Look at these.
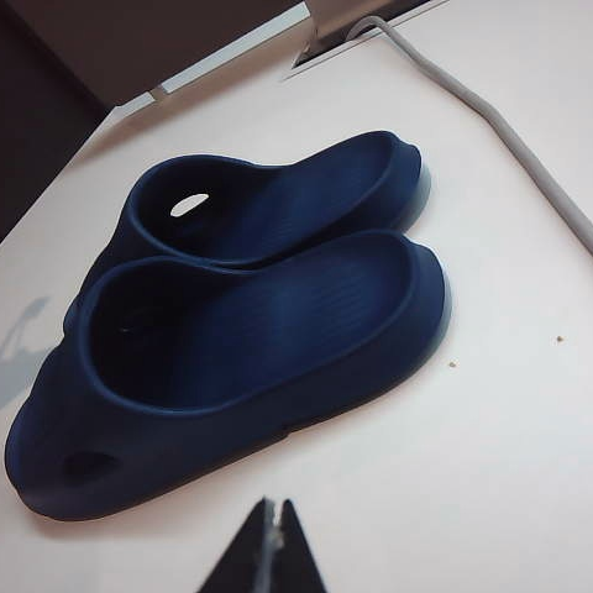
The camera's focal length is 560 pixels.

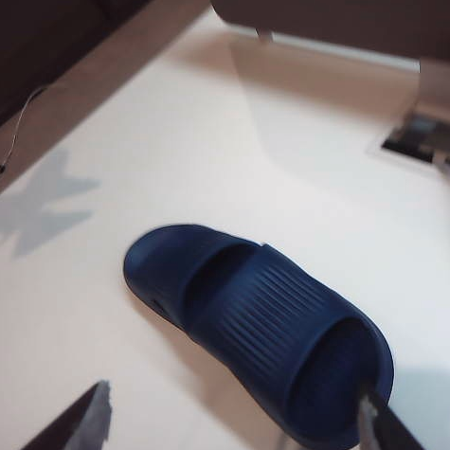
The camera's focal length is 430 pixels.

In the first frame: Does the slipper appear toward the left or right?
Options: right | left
left
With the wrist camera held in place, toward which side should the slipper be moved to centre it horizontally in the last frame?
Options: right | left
left
